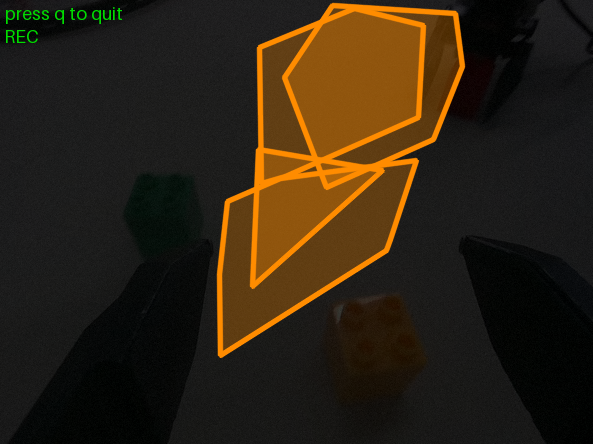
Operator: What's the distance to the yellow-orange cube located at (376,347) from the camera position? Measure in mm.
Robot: 133
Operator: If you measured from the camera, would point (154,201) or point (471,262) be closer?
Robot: point (471,262)
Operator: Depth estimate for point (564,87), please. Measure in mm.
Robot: 320
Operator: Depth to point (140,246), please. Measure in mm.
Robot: 185
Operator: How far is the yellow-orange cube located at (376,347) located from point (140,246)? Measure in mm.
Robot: 125
